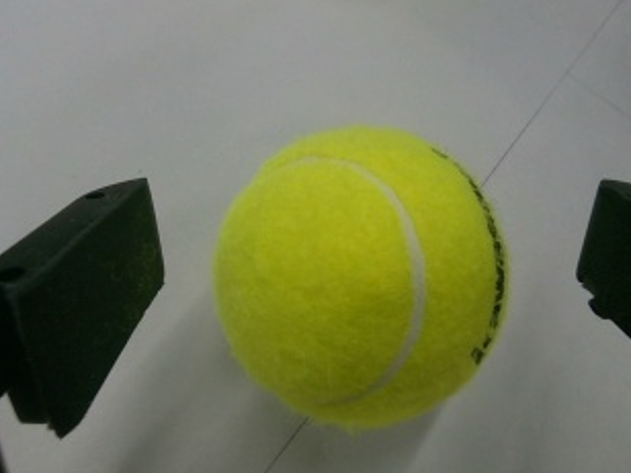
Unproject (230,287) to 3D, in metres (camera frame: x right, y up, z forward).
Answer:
(-0.016, -0.010, 0.084)

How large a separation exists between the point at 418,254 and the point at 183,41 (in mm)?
130

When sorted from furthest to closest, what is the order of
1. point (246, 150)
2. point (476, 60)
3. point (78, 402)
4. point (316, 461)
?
1. point (476, 60)
2. point (246, 150)
3. point (316, 461)
4. point (78, 402)

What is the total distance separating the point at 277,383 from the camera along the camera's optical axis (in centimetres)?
8.3

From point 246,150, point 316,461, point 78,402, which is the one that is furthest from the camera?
point 246,150

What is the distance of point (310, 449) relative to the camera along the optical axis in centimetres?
11.9

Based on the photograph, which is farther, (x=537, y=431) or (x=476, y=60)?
(x=476, y=60)

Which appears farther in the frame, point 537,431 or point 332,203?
point 537,431

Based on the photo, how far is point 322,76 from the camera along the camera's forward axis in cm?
16.2

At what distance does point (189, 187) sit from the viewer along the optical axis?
0.142 m

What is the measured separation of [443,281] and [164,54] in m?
0.133

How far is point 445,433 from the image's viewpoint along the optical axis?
0.406ft

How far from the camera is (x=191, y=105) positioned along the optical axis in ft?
0.499

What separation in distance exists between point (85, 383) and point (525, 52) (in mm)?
190

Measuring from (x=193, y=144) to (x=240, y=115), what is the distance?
0.019m

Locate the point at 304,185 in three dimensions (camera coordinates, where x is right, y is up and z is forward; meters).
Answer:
(-0.002, 0.009, 0.079)

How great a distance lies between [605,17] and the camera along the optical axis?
0.623 ft

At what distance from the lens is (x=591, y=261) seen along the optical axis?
8.5 cm

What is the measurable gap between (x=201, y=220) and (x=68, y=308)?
0.073m

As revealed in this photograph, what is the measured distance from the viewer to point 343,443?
0.395ft

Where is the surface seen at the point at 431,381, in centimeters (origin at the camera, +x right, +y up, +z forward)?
(2.1, -2.6, 8.0)

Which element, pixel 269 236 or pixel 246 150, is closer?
pixel 269 236

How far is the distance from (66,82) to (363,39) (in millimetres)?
105
